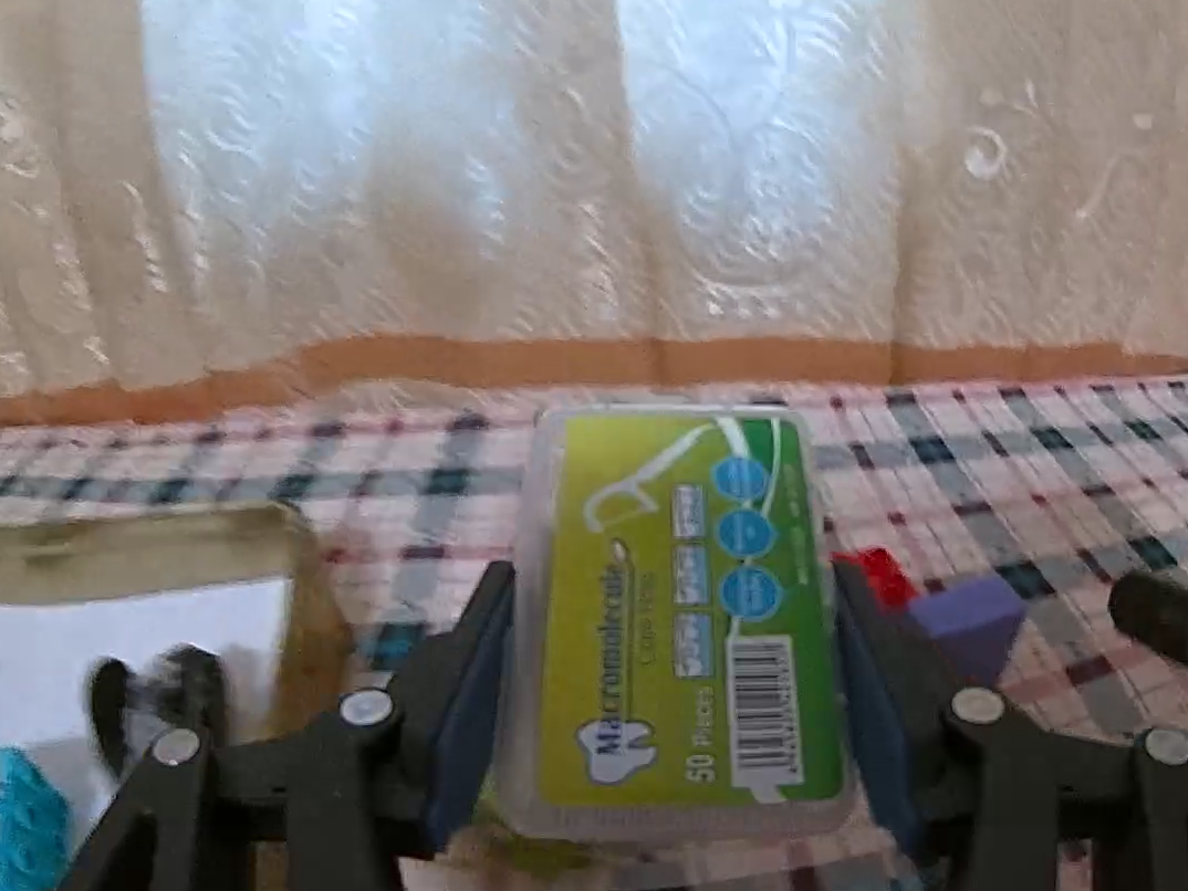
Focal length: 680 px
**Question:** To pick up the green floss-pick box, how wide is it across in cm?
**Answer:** 4.9cm.

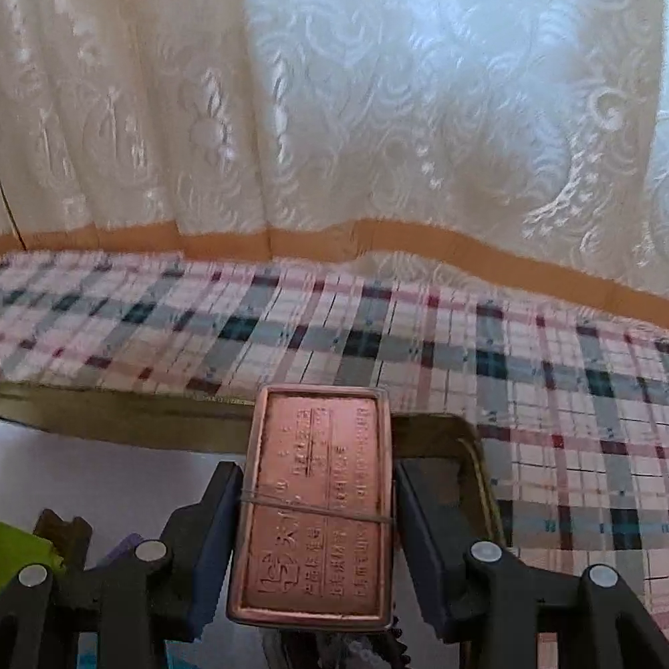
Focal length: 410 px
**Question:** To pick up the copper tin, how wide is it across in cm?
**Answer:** 4.0cm.

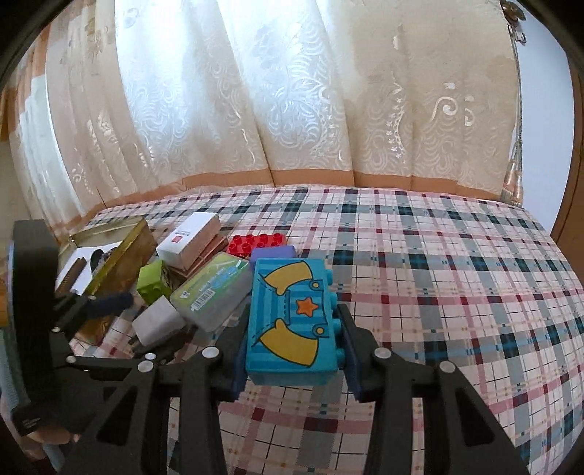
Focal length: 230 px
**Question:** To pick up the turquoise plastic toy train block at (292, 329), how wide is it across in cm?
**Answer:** 4.2cm.

